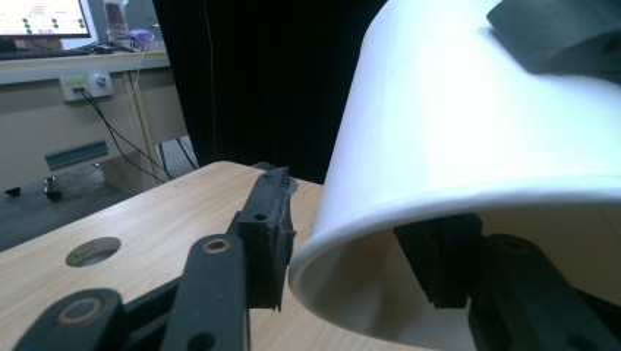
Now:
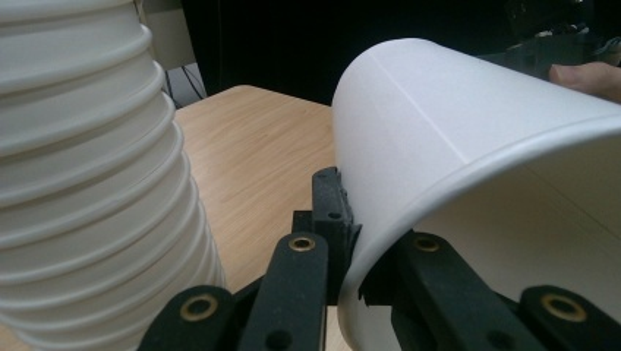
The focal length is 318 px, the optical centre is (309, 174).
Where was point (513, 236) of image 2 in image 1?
out of view
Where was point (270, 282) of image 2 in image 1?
on the gripper
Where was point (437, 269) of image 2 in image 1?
on the gripper
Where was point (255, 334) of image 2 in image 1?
on the gripper
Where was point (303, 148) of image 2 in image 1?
hidden
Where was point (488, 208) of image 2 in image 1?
out of view
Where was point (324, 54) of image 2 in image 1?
[318, 122]
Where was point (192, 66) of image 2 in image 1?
[186, 138]
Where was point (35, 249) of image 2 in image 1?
out of view
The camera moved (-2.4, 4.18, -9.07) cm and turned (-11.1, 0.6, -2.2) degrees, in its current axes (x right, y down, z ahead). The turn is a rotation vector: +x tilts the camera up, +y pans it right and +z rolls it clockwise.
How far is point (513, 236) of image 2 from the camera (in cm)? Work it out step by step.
In image 1: out of view, so can't triangulate
Depth by eye ≈ 14.4 cm
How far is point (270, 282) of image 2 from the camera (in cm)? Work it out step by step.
In image 1: it moves with the camera, so can't triangulate
Depth by eye ≈ 6.1 cm
